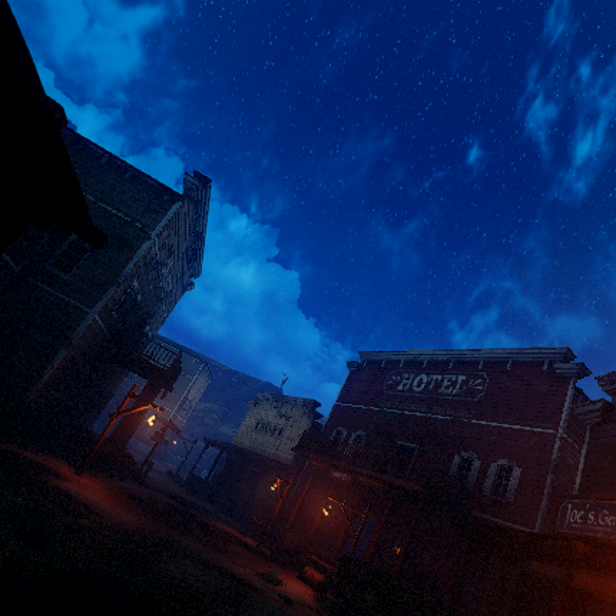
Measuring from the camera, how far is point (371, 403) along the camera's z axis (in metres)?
28.4

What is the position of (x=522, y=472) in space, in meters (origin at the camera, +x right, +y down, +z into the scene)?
(8.87, 6.77, 18.20)

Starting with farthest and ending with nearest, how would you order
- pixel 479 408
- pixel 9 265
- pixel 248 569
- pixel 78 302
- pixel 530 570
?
pixel 479 408, pixel 78 302, pixel 9 265, pixel 248 569, pixel 530 570

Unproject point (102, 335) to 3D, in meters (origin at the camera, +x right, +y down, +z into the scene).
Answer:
(-8.90, 1.24, 21.14)

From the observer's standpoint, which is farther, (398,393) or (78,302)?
(398,393)

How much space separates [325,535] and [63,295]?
17.5 metres

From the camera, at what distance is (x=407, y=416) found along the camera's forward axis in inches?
995

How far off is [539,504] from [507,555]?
751cm

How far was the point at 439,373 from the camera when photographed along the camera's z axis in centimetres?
2529

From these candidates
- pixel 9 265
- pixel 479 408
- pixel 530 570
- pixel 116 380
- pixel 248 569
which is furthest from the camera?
pixel 116 380

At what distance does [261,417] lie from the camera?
3799cm

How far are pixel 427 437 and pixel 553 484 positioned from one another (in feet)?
22.7

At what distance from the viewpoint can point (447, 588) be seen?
705 inches

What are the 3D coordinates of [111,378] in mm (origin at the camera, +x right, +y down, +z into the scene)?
(-11087, 4074, 27478)

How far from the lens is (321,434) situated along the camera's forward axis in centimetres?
3043

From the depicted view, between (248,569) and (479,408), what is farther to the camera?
(479,408)

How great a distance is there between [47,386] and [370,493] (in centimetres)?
1581

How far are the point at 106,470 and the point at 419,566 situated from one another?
14328 mm

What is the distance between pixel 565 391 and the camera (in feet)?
61.5

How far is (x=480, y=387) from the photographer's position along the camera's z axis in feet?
73.6

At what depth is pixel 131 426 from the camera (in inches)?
981

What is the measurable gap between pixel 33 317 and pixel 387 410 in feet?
59.6

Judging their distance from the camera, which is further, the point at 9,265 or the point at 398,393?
the point at 398,393
